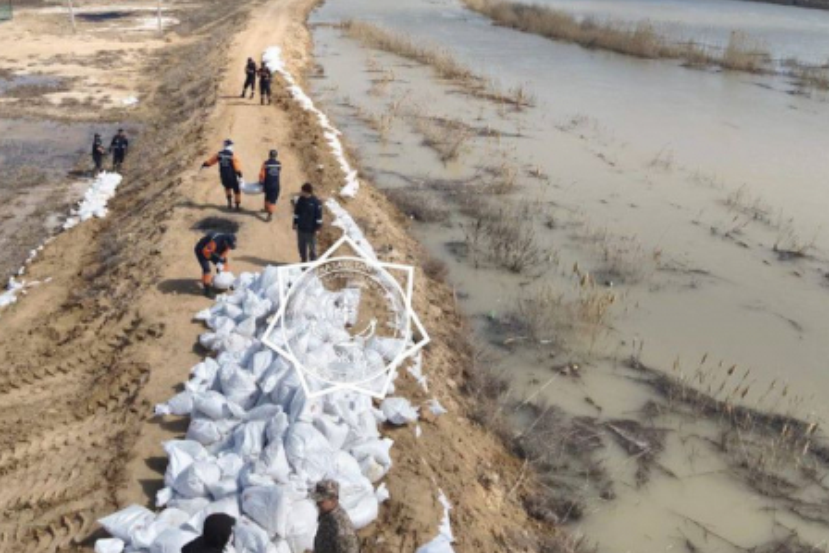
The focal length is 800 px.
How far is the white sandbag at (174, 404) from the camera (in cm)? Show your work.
Edges: (154, 407), (193, 407)
Real size ≈ 32.6 cm
Size in pixels = 193 − 154 = 39 px
Distance = focal length × real size ÷ size in pixels = 800 × 32.6 ÷ 39 = 668.7 cm
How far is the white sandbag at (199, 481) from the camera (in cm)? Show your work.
Edges: (175, 479), (220, 479)
Real size ≈ 30.7 cm
Size in pixels = 220 − 175 = 45 px
Distance = focal length × real size ÷ size in pixels = 800 × 30.7 ÷ 45 = 545.8 cm
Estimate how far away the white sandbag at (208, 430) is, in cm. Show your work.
Edges: (187, 429), (227, 434)
Real size ≈ 31.1 cm
Size in pixels = √((227 − 187)² + (434 − 429)²) = 40 px
Distance = focal length × real size ÷ size in pixels = 800 × 31.1 ÷ 40 = 622.0 cm
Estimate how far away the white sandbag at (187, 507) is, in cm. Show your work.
Edges: (167, 507), (209, 505)
Real size ≈ 28.1 cm
Size in pixels = √((209 − 167)² + (507 − 505)²) = 42 px
Distance = focal length × real size ÷ size in pixels = 800 × 28.1 ÷ 42 = 535.2 cm
